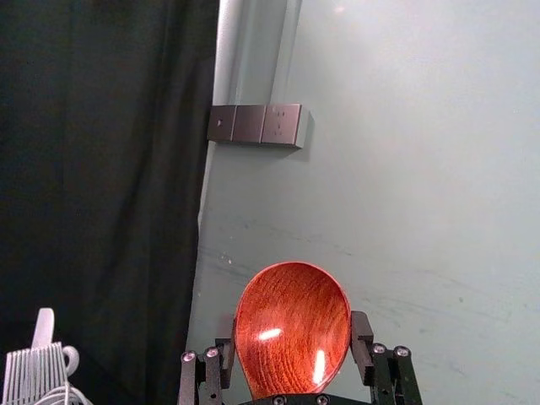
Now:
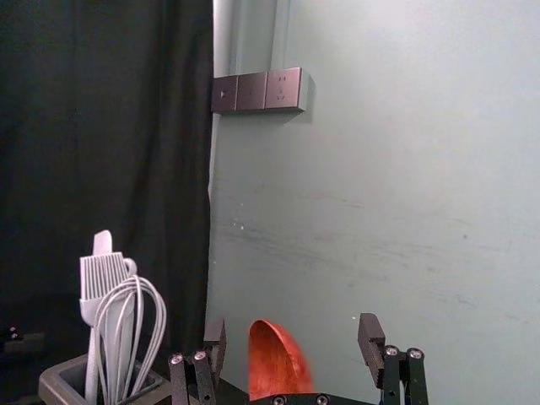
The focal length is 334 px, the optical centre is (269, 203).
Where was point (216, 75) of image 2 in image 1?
[215, 102]
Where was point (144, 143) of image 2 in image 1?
[134, 167]
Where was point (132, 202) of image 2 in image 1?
[117, 228]
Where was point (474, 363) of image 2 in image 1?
out of view
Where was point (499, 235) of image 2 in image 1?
[497, 303]
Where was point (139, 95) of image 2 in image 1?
[133, 119]
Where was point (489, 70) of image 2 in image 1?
[495, 128]
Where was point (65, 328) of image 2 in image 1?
hidden
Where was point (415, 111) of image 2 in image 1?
[416, 162]
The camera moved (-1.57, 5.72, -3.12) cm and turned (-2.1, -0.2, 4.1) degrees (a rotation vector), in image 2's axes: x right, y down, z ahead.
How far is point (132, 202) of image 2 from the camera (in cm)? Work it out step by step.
Same point in image 1: (117, 228)
Lens distortion: small
Without the rotation = (117, 228) rotated by (2.1, 0.2, -4.1) degrees = (121, 226)
Shift in y = 226 - 202 = 24 px
Pixels from centre = 226 - 203 = 23 px
Depth = (focal length × move down - pixels from centre × move ahead) / shift = (334 × 5.72 - 23 × (-3.12)) / 24 = (1910.48 - (-71.76)) / 24 = 1982.24 / 24 = 82.6 cm
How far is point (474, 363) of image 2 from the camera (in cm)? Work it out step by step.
Same point in image 1: out of view, so can't triangulate
Depth by eye ≈ 57.5 cm
